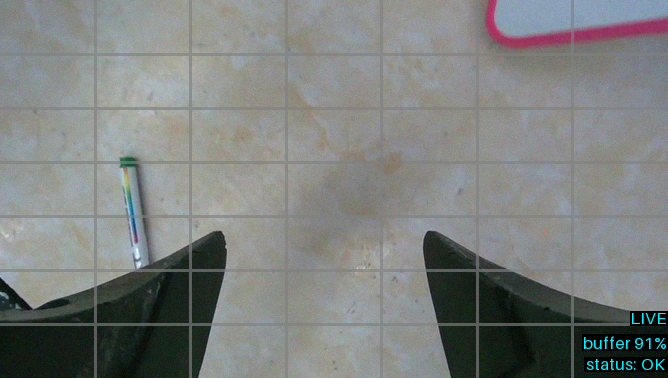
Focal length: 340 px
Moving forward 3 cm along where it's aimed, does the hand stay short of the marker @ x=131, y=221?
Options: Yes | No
Yes
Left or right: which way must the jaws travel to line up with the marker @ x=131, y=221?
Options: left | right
left
